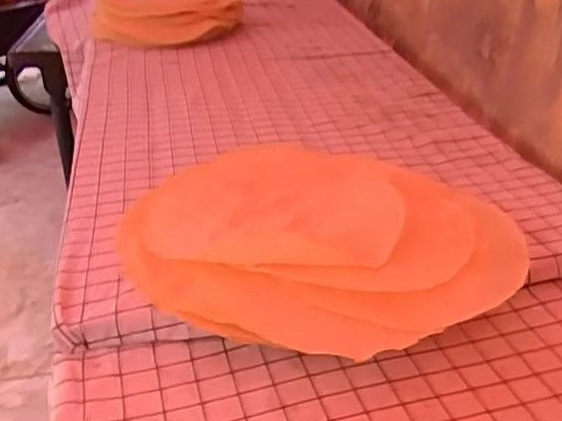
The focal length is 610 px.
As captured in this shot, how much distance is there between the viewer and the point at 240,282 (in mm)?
720

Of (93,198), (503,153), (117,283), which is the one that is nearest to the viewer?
(117,283)

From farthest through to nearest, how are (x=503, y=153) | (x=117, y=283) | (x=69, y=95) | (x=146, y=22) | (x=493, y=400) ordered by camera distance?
(x=69, y=95)
(x=146, y=22)
(x=503, y=153)
(x=117, y=283)
(x=493, y=400)

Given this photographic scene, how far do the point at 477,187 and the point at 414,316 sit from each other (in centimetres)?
40.5

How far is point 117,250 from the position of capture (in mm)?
835

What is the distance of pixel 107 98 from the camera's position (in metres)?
1.251

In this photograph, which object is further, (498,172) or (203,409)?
(498,172)

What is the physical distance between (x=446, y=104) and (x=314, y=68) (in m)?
0.429

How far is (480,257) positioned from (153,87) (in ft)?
3.011

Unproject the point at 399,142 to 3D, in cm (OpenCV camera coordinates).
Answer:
(22.6, -13.0, 115.7)

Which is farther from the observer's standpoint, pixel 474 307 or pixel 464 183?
pixel 464 183

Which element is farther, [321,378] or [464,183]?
[464,183]

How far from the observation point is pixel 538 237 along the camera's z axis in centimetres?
87.4

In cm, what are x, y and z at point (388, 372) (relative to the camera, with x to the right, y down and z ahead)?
(12.4, 18.9, 70.5)

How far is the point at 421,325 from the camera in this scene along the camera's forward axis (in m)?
0.672

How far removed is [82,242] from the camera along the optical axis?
865mm

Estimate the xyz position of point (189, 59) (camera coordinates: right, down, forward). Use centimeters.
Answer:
(-21.4, -35.6, 142.8)

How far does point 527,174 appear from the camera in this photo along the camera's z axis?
101.8 cm

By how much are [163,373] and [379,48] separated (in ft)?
3.686

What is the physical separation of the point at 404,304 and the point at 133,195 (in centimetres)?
50.5

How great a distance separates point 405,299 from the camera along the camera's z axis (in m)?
0.691

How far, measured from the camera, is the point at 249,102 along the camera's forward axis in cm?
136.9

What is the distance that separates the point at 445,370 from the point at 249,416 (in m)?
0.233
